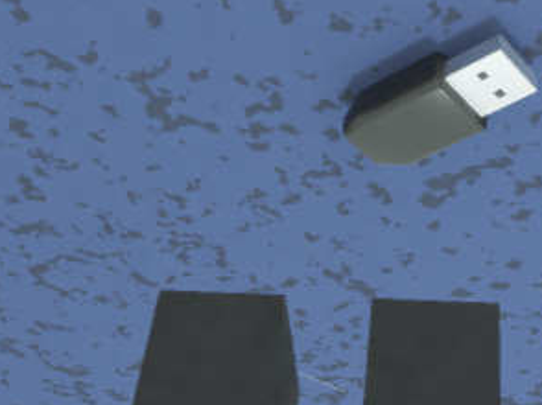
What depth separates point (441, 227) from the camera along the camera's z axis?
0.741ft

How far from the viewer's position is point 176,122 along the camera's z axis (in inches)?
8.35

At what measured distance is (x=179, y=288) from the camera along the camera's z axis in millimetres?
259

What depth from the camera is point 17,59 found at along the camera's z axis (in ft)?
0.673

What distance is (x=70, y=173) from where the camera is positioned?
23.0 cm

